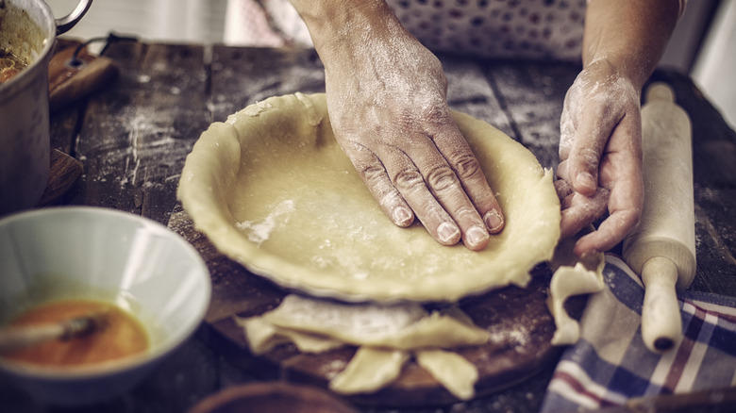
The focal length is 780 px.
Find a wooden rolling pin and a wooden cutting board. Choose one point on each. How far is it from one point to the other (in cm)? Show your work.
Wooden rolling pin: pixel (663, 217), depth ≈ 60.9 cm
Wooden cutting board: pixel (415, 385), depth ≈ 50.1 cm
Difference in the image plane ≈ 22.5 cm
Depth difference = 60.9 − 50.1 = 10.8 cm
Total distance = √(difference in the image plane² + depth difference²) = √(22.5² + 10.8²) = 25.0 cm
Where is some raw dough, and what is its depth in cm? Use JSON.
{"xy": [337, 218], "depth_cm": 62.3}
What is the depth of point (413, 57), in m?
0.662
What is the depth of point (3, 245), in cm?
48.5
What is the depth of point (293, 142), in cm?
68.7
